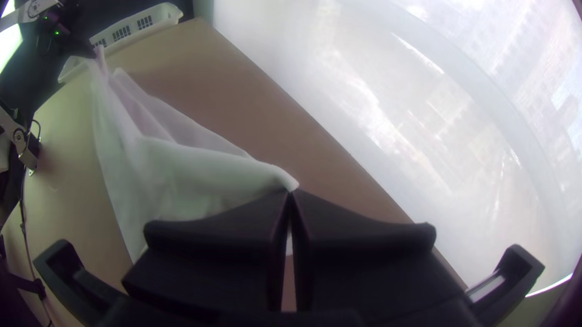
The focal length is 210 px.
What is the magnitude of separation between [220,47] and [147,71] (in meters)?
0.20

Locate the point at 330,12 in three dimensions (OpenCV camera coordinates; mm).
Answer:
(106, -344, 485)

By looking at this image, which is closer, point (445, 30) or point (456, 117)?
point (445, 30)

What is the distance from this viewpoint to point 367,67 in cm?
48.7

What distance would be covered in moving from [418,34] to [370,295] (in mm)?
467

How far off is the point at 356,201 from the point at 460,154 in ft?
0.98

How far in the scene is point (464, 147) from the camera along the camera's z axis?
34.5 cm

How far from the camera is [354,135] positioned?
623mm

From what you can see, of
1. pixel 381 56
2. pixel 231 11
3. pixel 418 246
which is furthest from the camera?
pixel 231 11

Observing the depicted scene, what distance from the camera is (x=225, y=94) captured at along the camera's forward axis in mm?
390

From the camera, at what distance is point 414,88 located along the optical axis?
1.334ft

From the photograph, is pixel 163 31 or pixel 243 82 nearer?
pixel 243 82

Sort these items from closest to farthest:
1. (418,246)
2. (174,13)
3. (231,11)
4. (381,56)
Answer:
(418,246)
(381,56)
(174,13)
(231,11)

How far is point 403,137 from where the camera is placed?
48.4cm

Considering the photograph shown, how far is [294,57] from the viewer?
680 mm

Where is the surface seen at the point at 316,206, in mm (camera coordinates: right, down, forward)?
(8, 23, 67)

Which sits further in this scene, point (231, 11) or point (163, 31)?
point (231, 11)

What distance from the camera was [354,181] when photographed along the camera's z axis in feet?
1.04

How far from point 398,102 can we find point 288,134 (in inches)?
11.73

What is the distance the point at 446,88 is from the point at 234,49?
511mm

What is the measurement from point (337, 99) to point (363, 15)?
0.880 ft

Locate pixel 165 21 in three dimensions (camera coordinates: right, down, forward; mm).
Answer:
(-433, -403, 533)

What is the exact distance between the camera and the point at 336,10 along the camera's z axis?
466 mm
